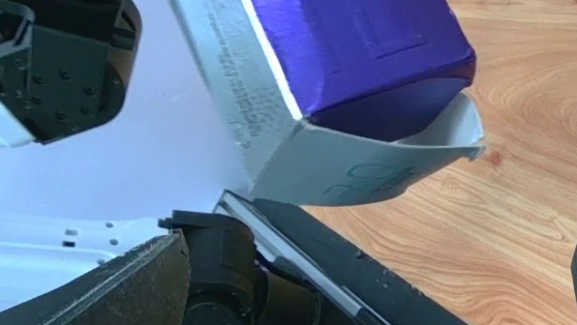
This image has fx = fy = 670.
Question: What's the spatial distance between the point at [37, 163] and the point at [353, 51] in inches?
Answer: ~28.7 in

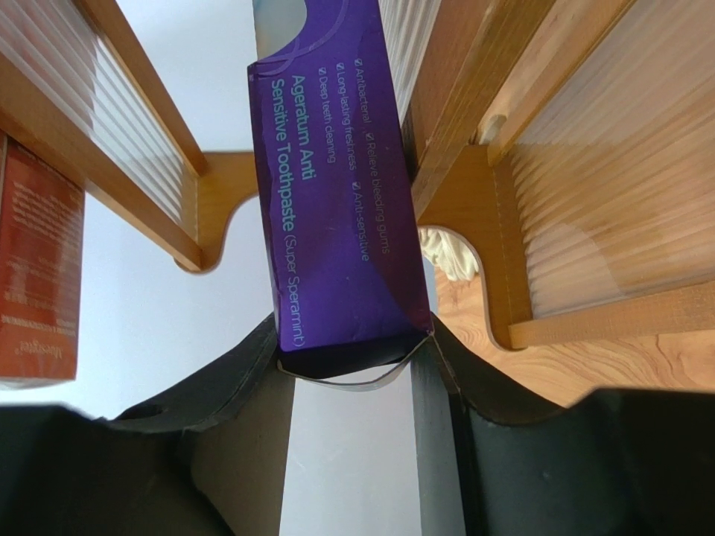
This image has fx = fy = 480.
Question: What's the spatial distance between the point at [625, 467] and the point at [573, 77] in inches?
Answer: ~14.1 in

